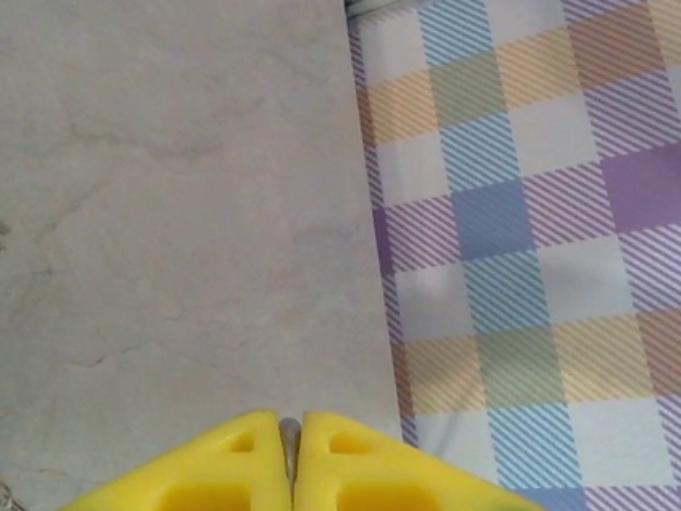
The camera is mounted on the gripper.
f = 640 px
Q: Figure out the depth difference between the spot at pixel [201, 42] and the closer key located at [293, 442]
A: around 39 cm
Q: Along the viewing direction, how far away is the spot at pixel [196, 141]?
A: around 44 cm
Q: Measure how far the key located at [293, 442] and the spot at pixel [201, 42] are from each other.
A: around 45 cm
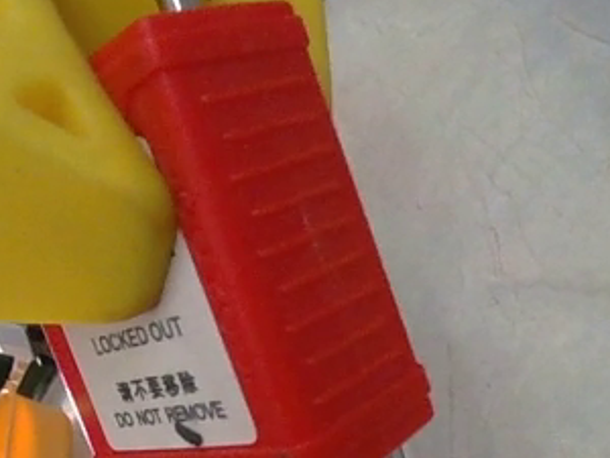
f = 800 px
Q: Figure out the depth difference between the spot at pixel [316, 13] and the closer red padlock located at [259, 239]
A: around 3 cm
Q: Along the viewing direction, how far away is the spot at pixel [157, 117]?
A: around 7 cm
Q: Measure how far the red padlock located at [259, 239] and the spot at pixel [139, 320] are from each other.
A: around 2 cm
